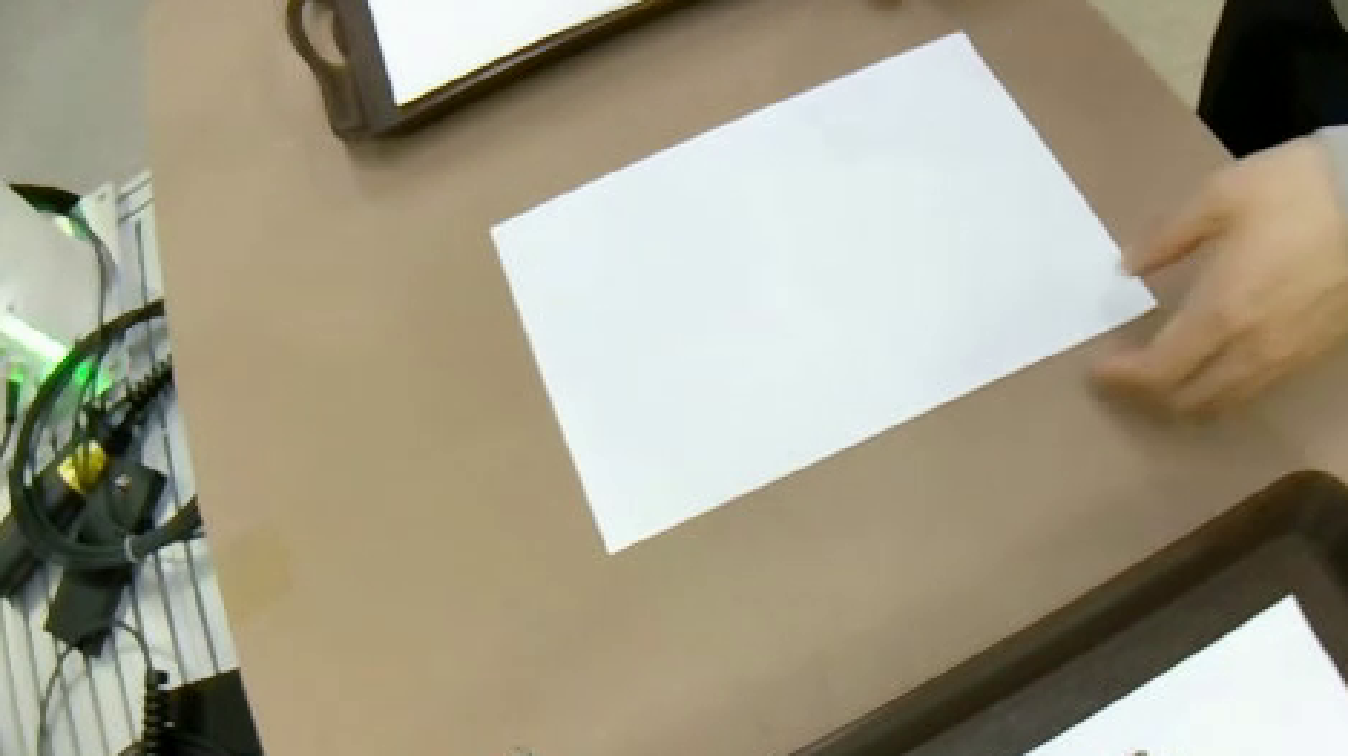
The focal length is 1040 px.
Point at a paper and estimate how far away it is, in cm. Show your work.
Location: (748, 303)
Edge pixels: (550, 392), (1056, 164)
Size in pixels = √((1056 − 550)² + (392 − 164)²) = 555 px
True size ≈ 29.4 cm
Distance from the camera = focal length × true size / size in pixels = 1040 × 29.4 / 555 = 55.1 cm
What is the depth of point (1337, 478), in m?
0.429
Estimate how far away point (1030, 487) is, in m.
0.473
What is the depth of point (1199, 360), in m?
0.430
